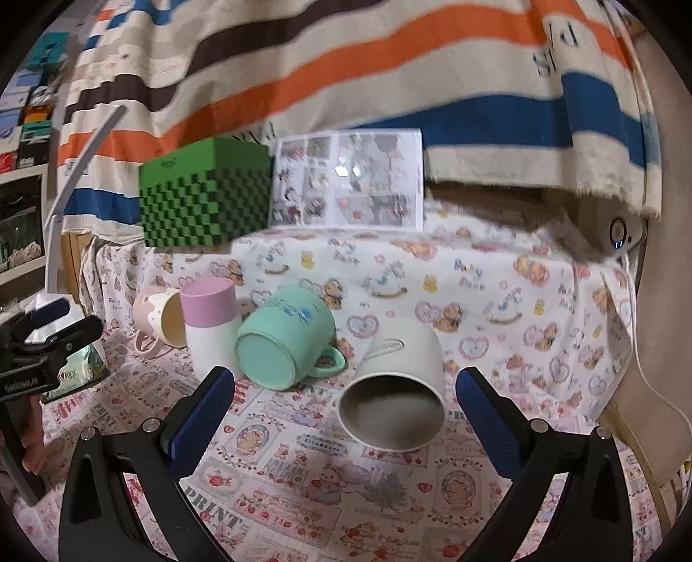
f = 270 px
**grey-white mug visible? Yes or no?**
Yes

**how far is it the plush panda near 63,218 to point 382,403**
I'd need a view that shows the plush panda, and this one doesn't.

**Where in the image do you see a mint mug, and how far from the camera (in cm)?**
285,337, 23.7 cm

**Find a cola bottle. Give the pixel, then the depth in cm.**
I don't see any cola bottle in this image.

